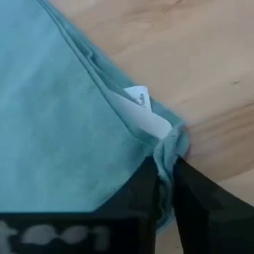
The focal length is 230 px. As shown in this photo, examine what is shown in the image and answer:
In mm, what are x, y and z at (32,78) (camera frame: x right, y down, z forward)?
(-56, -29, 142)

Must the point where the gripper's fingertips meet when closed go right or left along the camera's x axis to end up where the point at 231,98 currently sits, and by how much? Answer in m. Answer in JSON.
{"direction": "right", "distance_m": 0.028}

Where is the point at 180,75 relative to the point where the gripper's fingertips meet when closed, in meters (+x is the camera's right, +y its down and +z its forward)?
(0.007, -0.045, 0.002)

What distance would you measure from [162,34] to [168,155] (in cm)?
6.3

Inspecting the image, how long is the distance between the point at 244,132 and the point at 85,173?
0.264 ft

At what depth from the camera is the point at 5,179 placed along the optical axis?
0.459ft

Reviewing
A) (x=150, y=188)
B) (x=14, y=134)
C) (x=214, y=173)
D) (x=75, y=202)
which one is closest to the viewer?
(x=150, y=188)

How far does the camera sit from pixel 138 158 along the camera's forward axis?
11.1cm

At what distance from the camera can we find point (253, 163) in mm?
91

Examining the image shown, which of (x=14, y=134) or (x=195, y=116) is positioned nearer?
(x=195, y=116)

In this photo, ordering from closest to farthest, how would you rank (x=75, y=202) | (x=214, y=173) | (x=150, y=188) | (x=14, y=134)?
1. (x=150, y=188)
2. (x=214, y=173)
3. (x=75, y=202)
4. (x=14, y=134)

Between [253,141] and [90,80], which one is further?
[90,80]

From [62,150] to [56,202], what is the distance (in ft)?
0.09

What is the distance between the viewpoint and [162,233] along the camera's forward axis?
3.96 inches

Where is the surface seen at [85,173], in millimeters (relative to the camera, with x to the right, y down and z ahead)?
(-22, 24, 122)

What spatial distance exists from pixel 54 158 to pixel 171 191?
0.07 m

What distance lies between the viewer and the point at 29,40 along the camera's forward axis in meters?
0.15

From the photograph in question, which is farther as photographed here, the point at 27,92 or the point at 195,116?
the point at 27,92

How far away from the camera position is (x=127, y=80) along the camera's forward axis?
0.12 metres

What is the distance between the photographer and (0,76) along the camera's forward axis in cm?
15.3

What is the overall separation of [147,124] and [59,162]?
54 millimetres

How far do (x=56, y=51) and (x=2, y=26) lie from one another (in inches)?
2.02

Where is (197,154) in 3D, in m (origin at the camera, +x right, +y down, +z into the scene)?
(0.032, 0.012, 0.100)

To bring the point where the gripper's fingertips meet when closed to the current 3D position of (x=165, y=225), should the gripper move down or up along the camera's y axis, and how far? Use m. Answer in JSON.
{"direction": "down", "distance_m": 0.024}

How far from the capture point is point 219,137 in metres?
0.10

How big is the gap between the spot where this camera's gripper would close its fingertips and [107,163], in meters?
0.03

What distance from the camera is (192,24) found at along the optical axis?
4.43 inches
